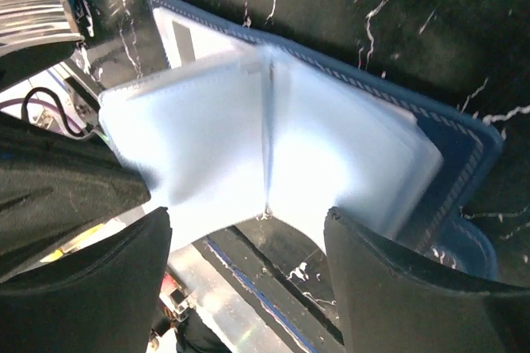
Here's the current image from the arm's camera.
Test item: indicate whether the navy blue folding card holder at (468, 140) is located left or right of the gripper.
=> Easy: right.
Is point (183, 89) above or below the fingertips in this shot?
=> In the shot, point (183, 89) is above the fingertips.
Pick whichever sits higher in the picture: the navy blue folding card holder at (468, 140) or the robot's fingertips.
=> In the picture, the navy blue folding card holder at (468, 140) appears higher than the robot's fingertips.
